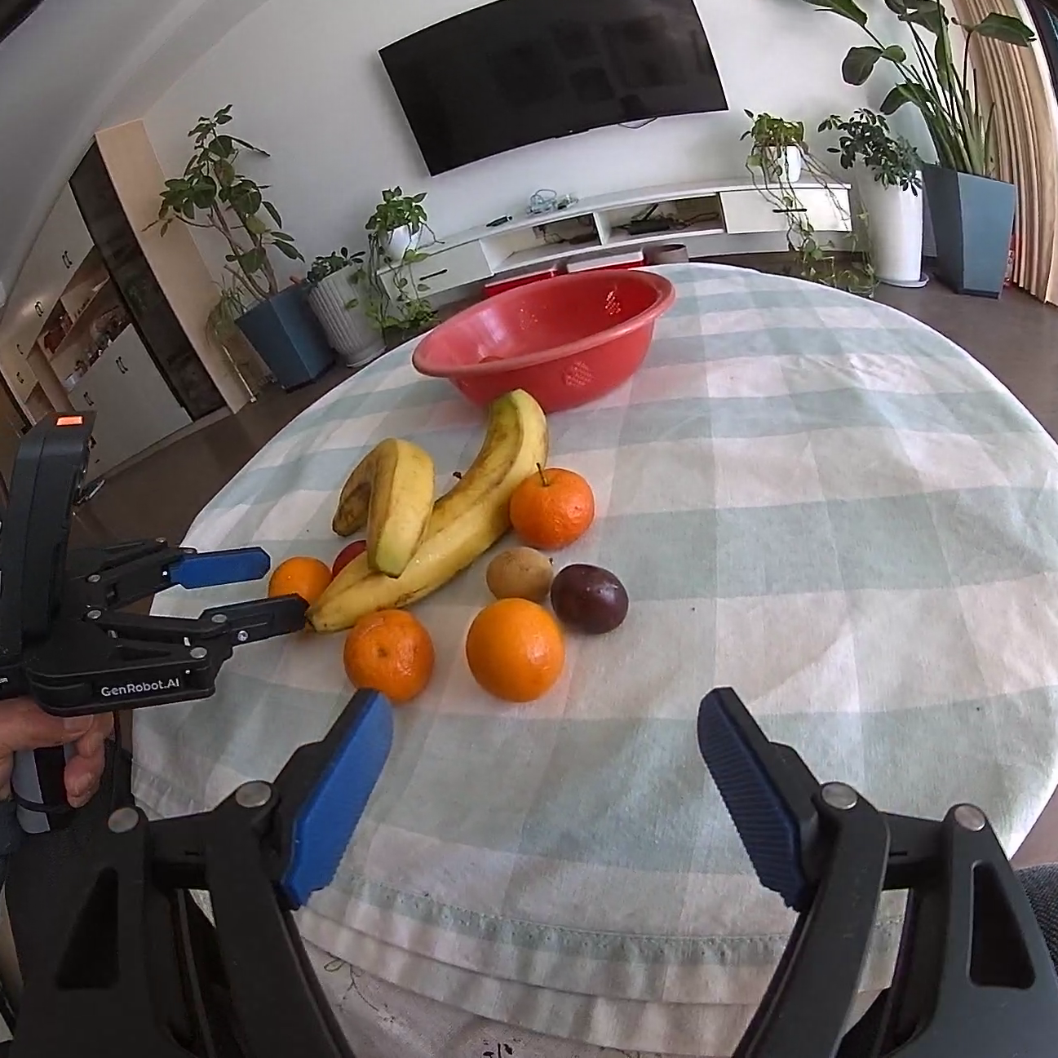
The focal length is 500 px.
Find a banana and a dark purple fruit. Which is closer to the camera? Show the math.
Banana: pixel (469, 518), depth ~ 22.8 cm
Dark purple fruit: pixel (587, 595), depth ~ 18.0 cm
Comparison: 18.0 < 22.8
Closer to the camera: dark purple fruit
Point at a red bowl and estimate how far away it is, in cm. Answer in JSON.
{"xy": [601, 345], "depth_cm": 26.8}
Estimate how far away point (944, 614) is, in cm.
14.3
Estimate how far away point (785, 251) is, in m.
1.759
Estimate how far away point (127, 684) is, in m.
0.131
